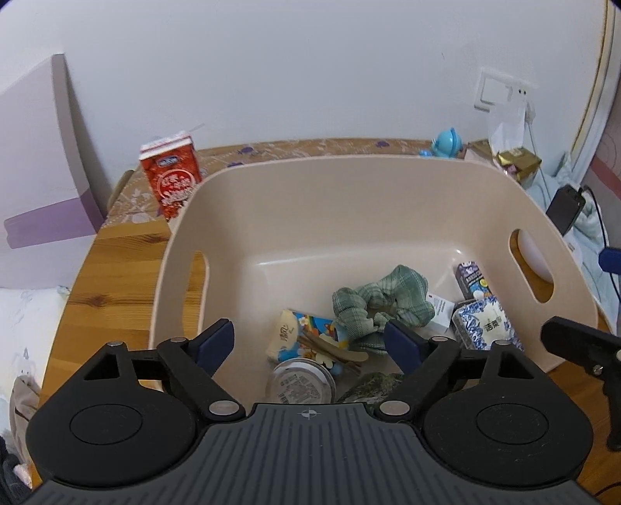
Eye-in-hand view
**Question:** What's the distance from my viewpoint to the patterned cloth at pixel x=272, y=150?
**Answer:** I'd say 0.480 m.

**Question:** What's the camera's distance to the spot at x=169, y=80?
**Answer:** Somewhere near 0.387 m.

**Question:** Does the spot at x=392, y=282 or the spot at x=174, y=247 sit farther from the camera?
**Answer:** The spot at x=392, y=282 is further away.

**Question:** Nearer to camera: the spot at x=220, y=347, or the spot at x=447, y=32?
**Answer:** Should be the spot at x=220, y=347.

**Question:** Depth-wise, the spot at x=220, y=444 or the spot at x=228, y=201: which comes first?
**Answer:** That would be the spot at x=220, y=444.

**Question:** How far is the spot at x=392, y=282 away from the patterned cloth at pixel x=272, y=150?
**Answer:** The distance is about 0.338 m.

